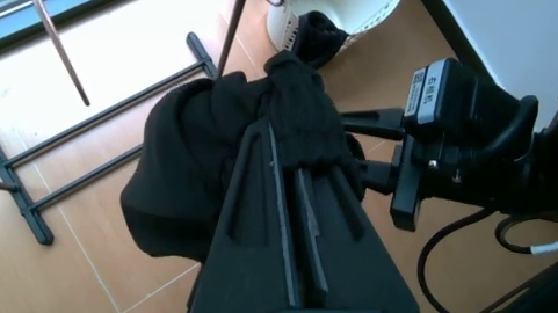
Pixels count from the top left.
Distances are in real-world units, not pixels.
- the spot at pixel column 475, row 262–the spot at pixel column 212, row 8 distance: 1.42 meters
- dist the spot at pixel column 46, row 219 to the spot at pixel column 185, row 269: 0.47 meters
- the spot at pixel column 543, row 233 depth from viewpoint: 1.65 meters
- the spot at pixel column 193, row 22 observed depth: 1.36 meters
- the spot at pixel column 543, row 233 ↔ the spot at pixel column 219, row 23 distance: 1.58 meters
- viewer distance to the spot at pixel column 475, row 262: 1.55 meters
